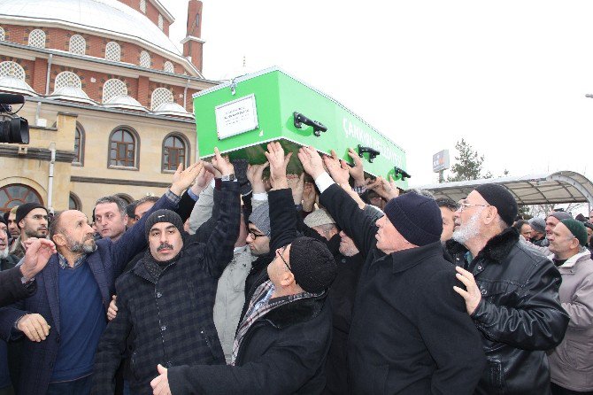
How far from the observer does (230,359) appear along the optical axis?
10.7 ft

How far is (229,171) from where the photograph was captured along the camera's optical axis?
3318 mm

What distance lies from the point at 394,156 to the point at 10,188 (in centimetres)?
2190

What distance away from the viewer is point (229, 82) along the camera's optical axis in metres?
3.25

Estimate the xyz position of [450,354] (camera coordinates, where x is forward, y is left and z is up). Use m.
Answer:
(2.19, -0.73, -0.75)

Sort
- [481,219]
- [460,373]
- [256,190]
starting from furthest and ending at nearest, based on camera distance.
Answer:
[256,190], [481,219], [460,373]

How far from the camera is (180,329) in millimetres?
3027

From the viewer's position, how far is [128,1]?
138 feet

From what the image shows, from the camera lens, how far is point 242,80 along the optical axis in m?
3.18

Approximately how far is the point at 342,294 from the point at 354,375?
0.83 meters

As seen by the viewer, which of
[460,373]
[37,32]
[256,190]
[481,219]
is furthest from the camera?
[37,32]

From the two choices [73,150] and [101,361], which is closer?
[101,361]

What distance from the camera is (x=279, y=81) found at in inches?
118

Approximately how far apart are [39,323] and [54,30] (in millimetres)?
35366

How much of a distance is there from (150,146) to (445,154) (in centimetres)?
1710

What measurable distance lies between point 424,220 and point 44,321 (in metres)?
2.64

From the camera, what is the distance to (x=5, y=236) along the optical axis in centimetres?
518

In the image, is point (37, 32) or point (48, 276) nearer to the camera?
point (48, 276)

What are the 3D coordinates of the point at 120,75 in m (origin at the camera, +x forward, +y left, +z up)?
(31.91, 12.20, 8.45)

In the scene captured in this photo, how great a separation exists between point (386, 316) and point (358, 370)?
1.08ft

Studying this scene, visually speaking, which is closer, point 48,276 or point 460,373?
point 460,373

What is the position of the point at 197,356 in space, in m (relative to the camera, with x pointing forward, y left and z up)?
(2.97, 0.64, -1.03)

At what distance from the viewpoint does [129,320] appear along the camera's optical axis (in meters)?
3.22
